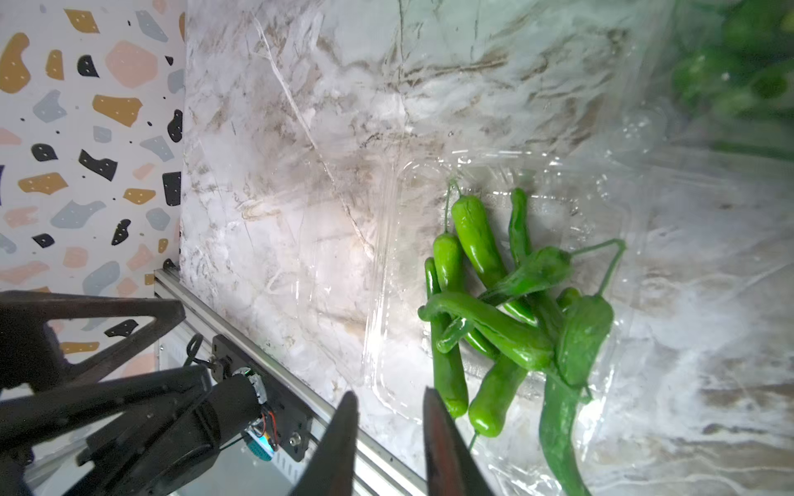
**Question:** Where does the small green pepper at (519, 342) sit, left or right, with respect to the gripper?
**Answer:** Right.

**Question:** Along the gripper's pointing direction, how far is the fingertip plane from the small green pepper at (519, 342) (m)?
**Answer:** Approximately 0.038 meters.

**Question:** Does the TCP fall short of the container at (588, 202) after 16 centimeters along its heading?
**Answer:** No.

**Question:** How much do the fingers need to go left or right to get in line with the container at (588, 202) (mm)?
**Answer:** 122 millimeters to the right.

